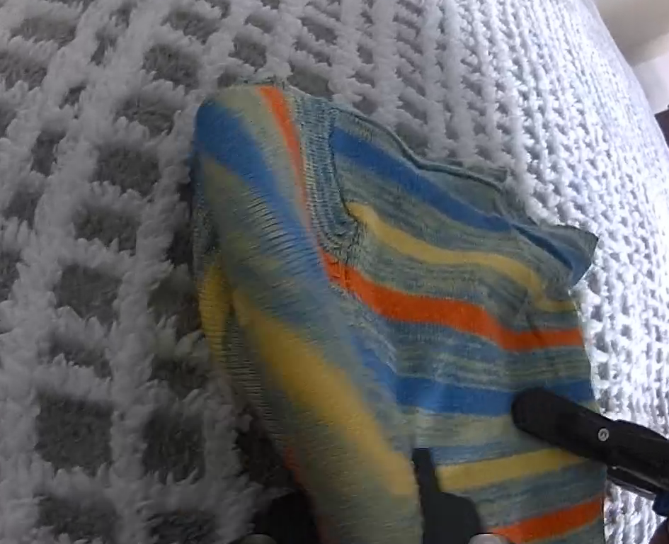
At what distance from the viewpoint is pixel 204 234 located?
0.363 feet

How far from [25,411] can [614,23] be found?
3.310 metres

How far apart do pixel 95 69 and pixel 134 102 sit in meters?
0.021

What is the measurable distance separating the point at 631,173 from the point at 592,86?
13.5 centimetres

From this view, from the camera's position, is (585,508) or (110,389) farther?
(585,508)

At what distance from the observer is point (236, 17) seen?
160mm

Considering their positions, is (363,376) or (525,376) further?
(525,376)

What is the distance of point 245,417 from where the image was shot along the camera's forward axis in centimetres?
11.4

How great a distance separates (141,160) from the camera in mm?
121

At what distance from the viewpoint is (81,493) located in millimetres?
83

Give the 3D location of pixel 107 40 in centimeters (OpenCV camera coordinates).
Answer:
(-8.0, -8.5, 12.5)

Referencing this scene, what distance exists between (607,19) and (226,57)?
10.437ft

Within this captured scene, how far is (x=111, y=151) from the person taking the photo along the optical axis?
0.379ft

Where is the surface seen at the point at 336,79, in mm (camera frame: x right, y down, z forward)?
(0, -86, 181)

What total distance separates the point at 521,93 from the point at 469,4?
0.099m

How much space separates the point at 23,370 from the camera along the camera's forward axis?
0.085m

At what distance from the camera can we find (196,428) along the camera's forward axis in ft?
0.347

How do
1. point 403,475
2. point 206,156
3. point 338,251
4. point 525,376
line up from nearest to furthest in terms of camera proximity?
point 403,475 → point 206,156 → point 338,251 → point 525,376

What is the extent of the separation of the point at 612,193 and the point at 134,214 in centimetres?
43.5

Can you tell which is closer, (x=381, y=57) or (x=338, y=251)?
(x=338, y=251)

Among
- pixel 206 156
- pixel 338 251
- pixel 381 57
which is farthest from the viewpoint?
pixel 381 57

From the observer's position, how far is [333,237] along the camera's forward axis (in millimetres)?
141

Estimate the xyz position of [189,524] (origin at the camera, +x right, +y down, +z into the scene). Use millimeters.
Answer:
(-39, 63, 95)
